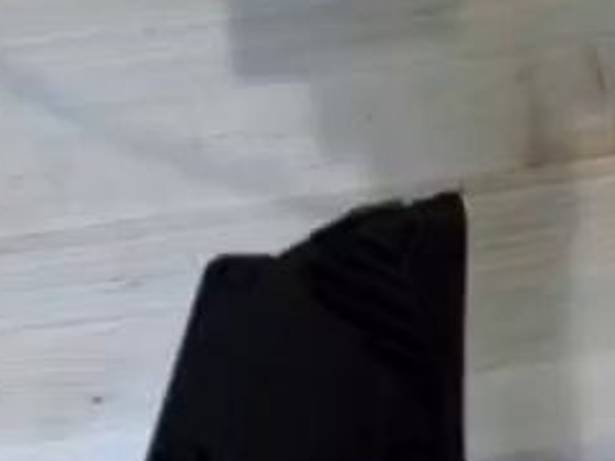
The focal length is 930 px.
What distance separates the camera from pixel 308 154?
344mm

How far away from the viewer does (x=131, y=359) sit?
15.14 inches

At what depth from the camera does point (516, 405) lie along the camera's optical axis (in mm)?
398

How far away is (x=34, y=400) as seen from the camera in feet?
1.288

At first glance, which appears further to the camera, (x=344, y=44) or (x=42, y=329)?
(x=42, y=329)

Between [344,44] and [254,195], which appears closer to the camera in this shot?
[344,44]

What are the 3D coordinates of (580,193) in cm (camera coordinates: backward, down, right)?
(-35.2, -1.4, 10.6)

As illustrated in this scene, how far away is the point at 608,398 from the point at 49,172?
244 mm

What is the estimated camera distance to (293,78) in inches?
13.02

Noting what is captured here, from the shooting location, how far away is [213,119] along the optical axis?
33.8 cm

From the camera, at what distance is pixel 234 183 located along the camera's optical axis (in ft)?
1.148

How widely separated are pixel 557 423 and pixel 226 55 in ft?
0.699

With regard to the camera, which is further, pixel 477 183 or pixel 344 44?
pixel 477 183

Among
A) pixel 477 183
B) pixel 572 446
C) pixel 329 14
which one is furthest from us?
pixel 572 446

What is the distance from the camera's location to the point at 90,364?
0.385 meters

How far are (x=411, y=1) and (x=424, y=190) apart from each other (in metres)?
0.073

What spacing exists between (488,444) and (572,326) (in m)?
0.067

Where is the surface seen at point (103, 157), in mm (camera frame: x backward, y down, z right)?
(-345, -26, -70)

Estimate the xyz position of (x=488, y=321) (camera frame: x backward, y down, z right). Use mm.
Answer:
(-378, 37, 74)

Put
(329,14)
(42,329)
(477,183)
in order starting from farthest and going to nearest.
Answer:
(42,329)
(477,183)
(329,14)

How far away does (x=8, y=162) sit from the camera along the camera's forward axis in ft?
1.135

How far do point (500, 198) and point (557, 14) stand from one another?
0.245 feet

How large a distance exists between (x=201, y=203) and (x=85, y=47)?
0.068 m
